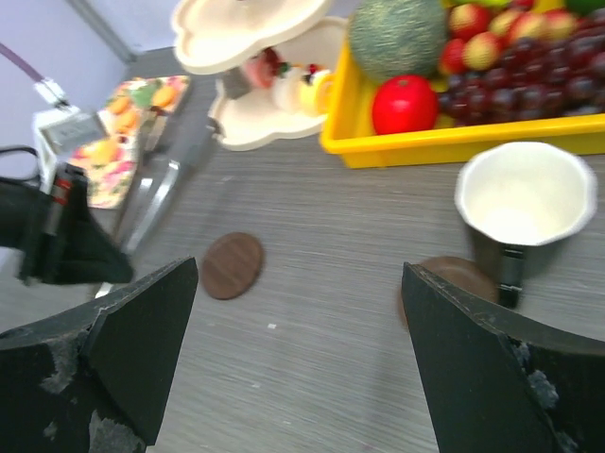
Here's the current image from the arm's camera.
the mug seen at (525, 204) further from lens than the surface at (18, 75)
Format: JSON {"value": false}
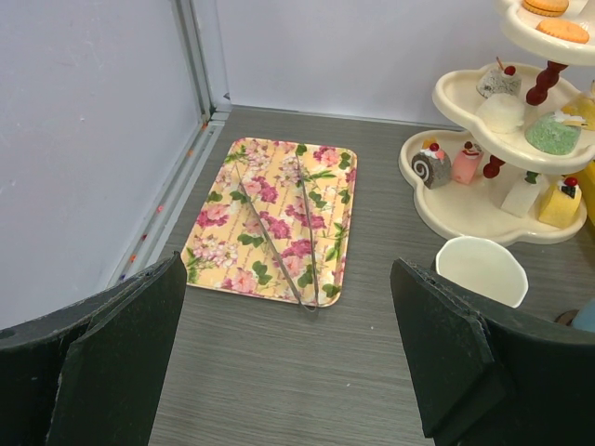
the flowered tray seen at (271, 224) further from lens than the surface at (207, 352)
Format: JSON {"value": true}
